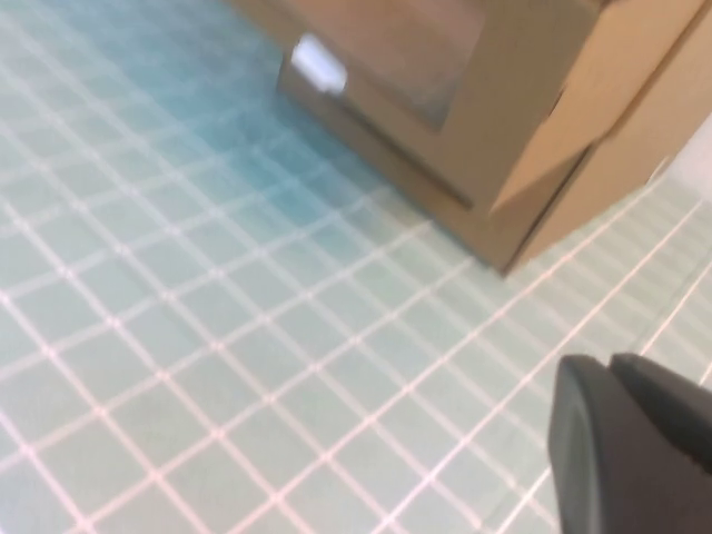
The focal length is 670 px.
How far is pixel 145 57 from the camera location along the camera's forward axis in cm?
61.4

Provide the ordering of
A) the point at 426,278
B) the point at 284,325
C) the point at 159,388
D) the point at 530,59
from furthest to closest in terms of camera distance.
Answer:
1. the point at 426,278
2. the point at 284,325
3. the point at 159,388
4. the point at 530,59

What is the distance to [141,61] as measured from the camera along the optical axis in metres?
0.608

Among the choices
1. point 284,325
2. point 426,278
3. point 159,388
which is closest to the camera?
point 159,388

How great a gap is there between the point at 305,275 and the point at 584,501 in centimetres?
41.4

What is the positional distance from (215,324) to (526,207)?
9.57 inches

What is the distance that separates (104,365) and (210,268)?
103 mm

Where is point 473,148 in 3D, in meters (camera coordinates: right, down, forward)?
(0.071, -0.071, 0.378)

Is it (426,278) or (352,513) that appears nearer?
(352,513)

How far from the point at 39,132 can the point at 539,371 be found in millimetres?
403

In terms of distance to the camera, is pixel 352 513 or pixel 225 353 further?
pixel 225 353

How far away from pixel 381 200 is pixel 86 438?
311 millimetres

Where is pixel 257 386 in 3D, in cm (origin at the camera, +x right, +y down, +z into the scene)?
(-5.3, 6.7, 39.8)

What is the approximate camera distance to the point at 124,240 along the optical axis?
45.0 centimetres

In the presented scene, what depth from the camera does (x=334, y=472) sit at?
0.373m

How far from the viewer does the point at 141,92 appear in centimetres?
57.5

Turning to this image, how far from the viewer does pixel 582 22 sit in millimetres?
299

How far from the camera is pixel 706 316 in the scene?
23.19 inches

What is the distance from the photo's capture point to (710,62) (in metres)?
0.497

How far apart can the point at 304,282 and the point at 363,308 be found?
0.149ft

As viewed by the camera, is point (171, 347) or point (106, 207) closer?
point (171, 347)

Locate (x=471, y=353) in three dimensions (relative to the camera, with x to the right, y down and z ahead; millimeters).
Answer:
(87, 55, 471)

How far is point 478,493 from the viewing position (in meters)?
0.392
